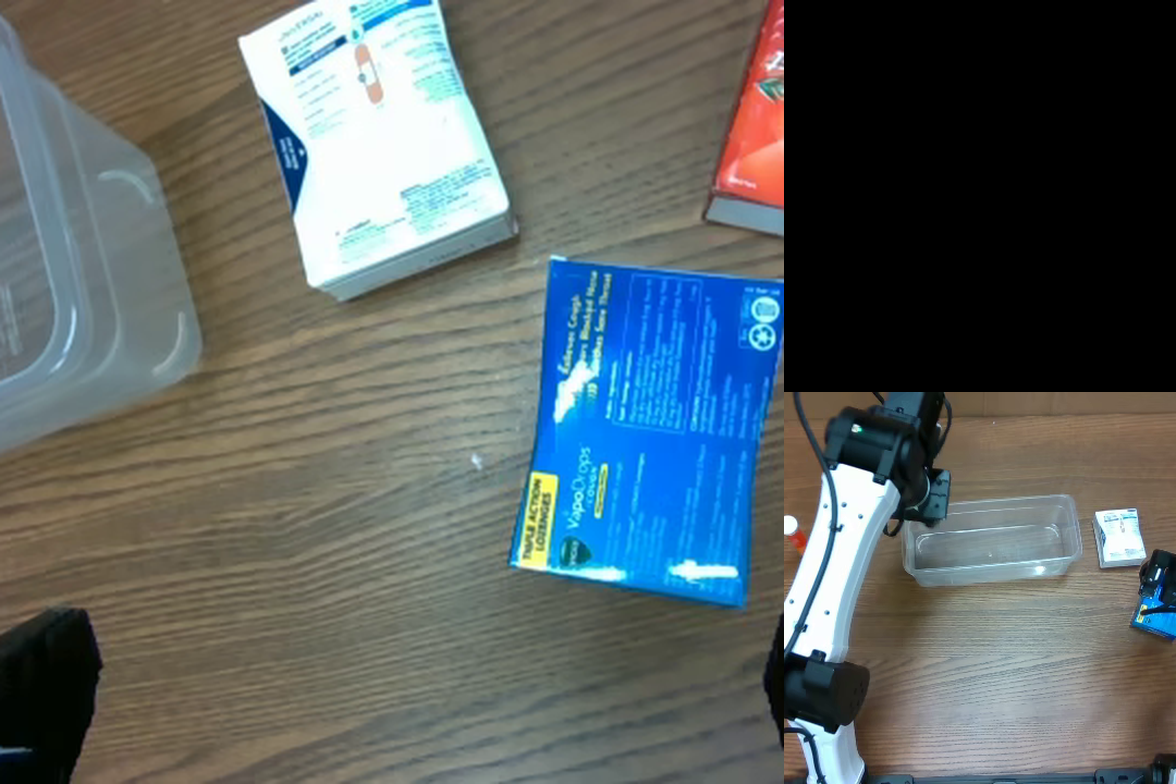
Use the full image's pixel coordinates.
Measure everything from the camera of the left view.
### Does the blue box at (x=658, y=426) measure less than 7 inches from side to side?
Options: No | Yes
Yes

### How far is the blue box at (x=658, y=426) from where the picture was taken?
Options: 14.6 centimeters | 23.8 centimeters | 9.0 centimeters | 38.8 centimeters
23.8 centimeters

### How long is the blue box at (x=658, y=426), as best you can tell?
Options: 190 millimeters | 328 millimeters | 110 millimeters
110 millimeters

